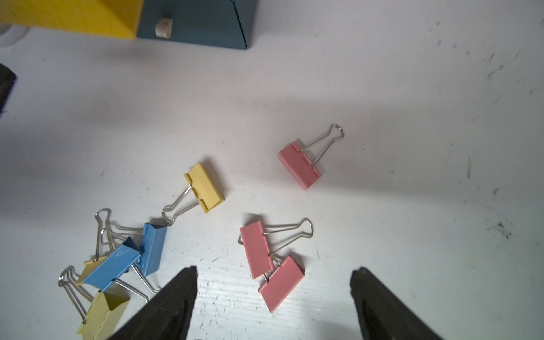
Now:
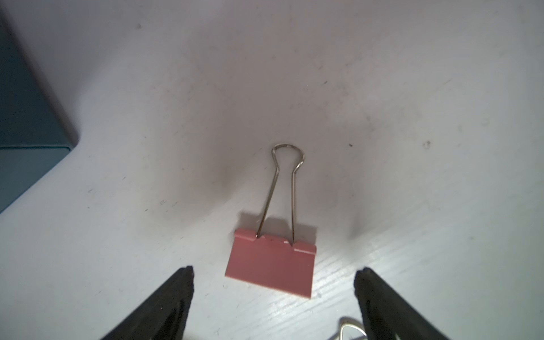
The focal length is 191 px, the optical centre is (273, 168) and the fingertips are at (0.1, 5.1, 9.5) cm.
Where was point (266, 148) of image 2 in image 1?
[330, 123]
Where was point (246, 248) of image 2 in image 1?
[292, 152]
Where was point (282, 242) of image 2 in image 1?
[308, 162]
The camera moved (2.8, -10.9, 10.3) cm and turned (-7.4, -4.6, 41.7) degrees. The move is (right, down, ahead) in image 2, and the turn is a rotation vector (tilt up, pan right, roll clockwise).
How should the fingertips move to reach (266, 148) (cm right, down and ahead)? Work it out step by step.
Match in image 1: (330, 123)
Lens distortion: small
Corrected for the turn = (330, 123) rotated by (7.4, 4.6, -41.7) degrees = (292, 62)
Disparity in y = 62 - 148 = -86 px
Pixels from centre = 62 - 168 = -106 px
Depth = (focal length · move down - pixels from centre · move ahead) / disparity = (191 · (-10.9) - (-106) · 10.3) / (-86) = (-2081.9 - (-1091.8)) / (-86) = -990.1 / (-86) = 11.5 cm
Right of the camera = (x - centre x) · depth / focal length = (266 - 273) · 11.5 / 191 = -0.4 cm
Down from the camera = (y - centre y) · depth / focal length = (148 - 168) · 11.5 / 191 = -1.2 cm
From the fingertips = (right, down, depth) - fingertips = (-0.4, -1.2, 11.5) - (0.1, 5.1, 9.5) = (-0.5, -6.3, 2.0) cm
Would the fingertips close on that exact spot? no
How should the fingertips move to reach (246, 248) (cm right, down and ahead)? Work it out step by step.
Match in image 1: (292, 152)
Lens distortion: small
Corrected for the turn = (292, 152) rotated by (7.4, 4.6, -41.7) degrees = (282, 114)
Disparity in y = 114 - 248 = -134 px
Pixels from centre = 114 - 168 = -54 px
Depth = (focal length · move down - pixels from centre · move ahead) / disparity = (191 · (-10.9) - (-54) · 10.3) / (-134) = (-2081.9 - (-556.2)) / (-134) = -1525.7 / (-134) = 11.4 cm
Right of the camera ≈ -1.6 cm
Down from the camera ≈ 4.4 cm
From the fingertips = (right, down, depth) - fingertips = (-1.6, 4.4, 11.4) - (0.1, 5.1, 9.5) = (-1.7, -0.7, 1.9) cm
Would the fingertips close on that exact spot? no
